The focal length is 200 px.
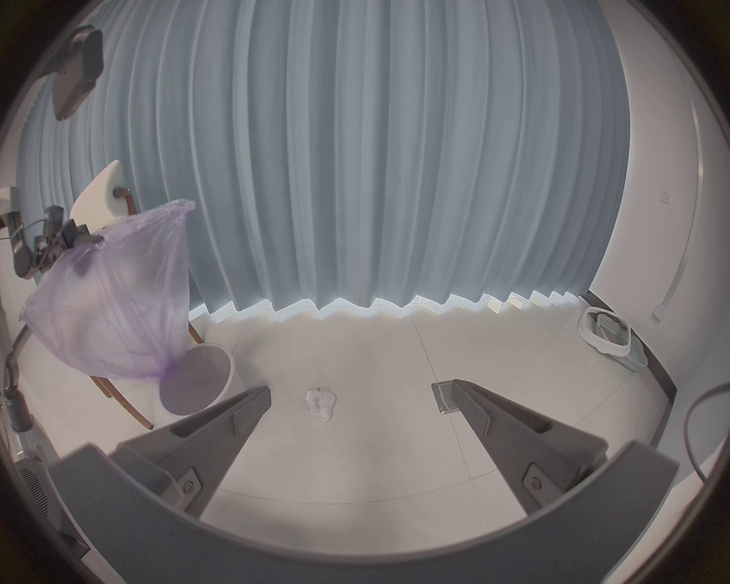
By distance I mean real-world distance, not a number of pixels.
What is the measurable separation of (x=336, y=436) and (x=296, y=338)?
0.432 m

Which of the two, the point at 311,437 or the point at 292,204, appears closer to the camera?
the point at 311,437

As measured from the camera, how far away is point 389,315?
0.927 m

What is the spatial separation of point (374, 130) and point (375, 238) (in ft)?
1.275

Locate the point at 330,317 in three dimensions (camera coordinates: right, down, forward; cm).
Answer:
(-15.5, 11.8, 91.3)

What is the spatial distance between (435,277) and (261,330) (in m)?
0.845

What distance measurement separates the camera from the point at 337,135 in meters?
0.581

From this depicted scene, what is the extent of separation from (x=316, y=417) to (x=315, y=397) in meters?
0.072

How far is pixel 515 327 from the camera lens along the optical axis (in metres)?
0.824

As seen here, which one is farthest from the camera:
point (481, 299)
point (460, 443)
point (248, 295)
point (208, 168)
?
point (481, 299)

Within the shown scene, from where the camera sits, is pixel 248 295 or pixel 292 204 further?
pixel 248 295

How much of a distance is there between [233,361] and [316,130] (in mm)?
730

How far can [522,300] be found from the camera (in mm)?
976

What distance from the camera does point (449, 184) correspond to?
0.666 meters

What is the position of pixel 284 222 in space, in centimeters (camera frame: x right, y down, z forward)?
(-32.3, -28.3, 74.1)

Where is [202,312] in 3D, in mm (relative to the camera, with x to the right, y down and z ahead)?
(-903, 110, 907)

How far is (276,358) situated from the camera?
711 mm

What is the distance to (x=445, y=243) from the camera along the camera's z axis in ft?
2.631

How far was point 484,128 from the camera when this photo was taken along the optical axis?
519 mm

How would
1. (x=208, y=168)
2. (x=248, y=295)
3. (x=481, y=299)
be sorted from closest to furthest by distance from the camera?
(x=208, y=168), (x=248, y=295), (x=481, y=299)

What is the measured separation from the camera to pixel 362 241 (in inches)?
29.64

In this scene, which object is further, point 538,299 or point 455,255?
point 538,299

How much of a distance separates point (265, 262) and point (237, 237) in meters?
0.179
